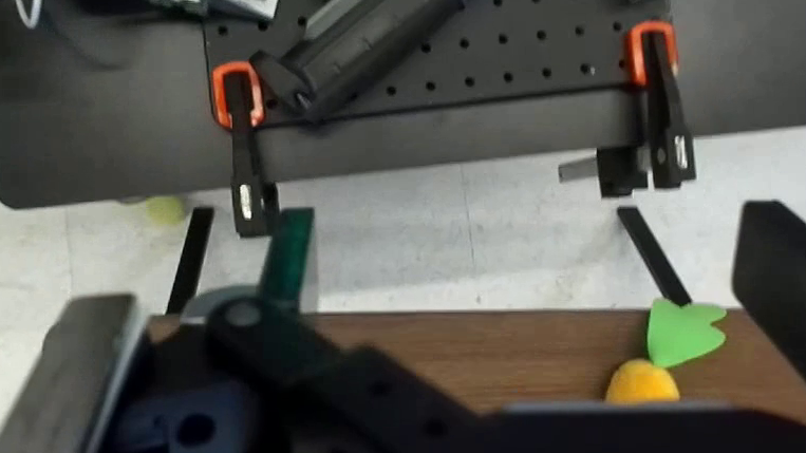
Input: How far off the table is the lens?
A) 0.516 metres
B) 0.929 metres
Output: A
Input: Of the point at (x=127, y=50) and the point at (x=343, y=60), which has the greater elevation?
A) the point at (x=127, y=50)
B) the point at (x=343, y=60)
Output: B
